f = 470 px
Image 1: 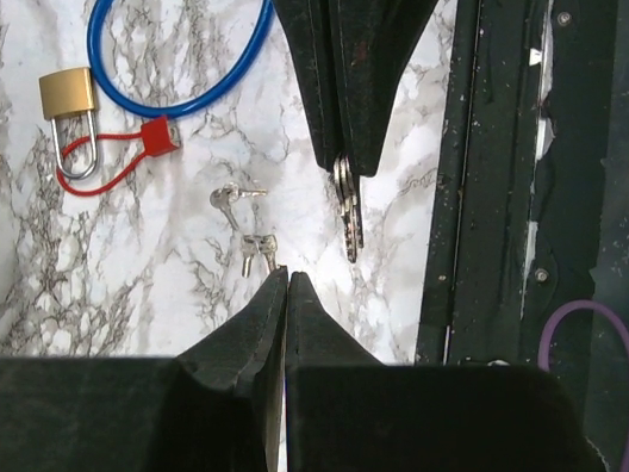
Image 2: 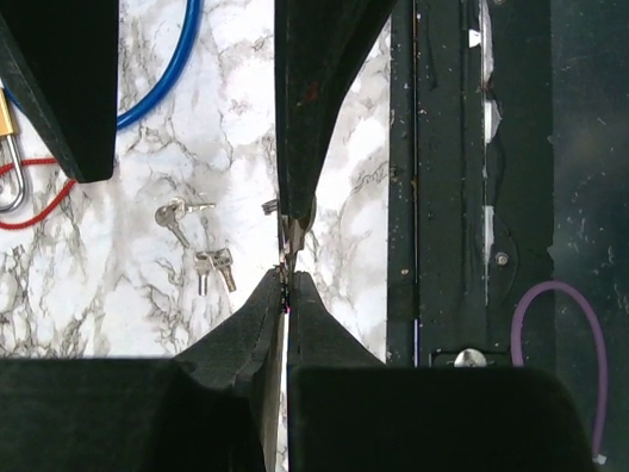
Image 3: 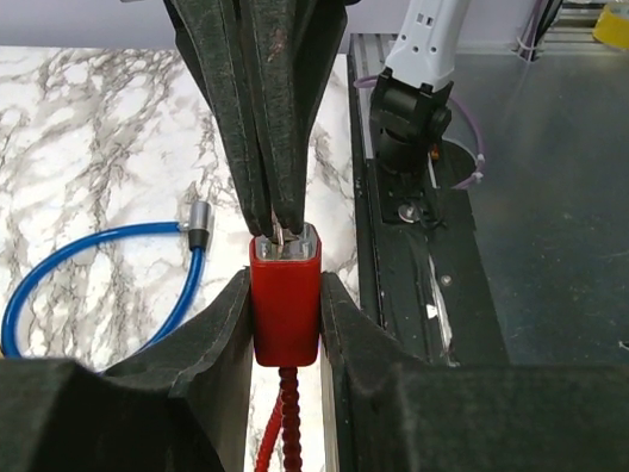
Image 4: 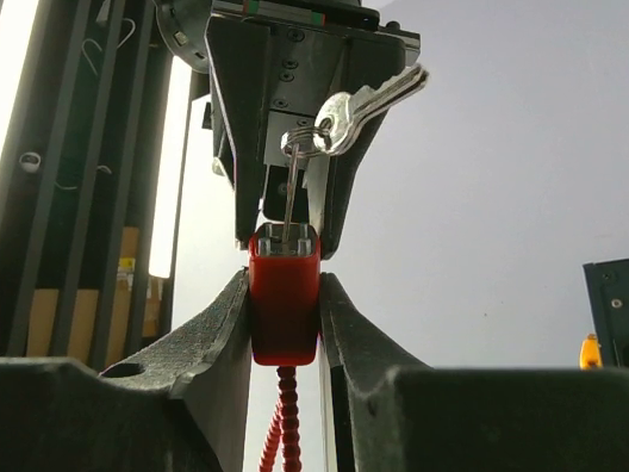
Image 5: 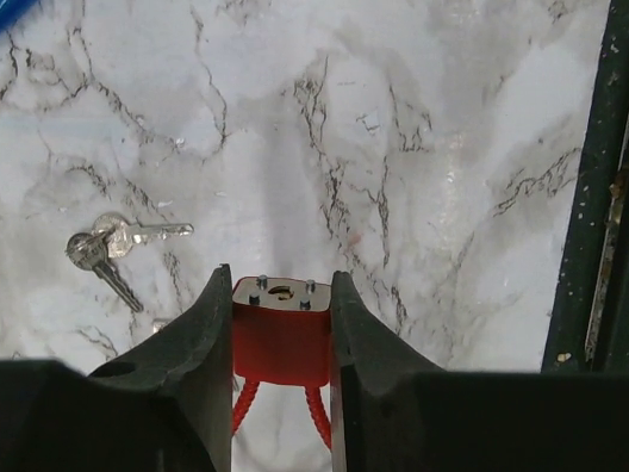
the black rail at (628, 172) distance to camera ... 19.9 cm
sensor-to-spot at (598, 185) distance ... 20.1 cm
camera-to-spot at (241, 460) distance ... 5.8 cm
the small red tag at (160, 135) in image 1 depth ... 45.5 cm
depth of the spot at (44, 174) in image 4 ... 169.4 cm
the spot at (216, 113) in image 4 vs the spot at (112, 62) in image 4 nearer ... the spot at (216, 113) in image 4
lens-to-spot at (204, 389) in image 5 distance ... 3.9 cm
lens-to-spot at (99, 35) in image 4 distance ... 198.2 cm
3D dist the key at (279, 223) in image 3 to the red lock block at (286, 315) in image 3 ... 2.6 cm
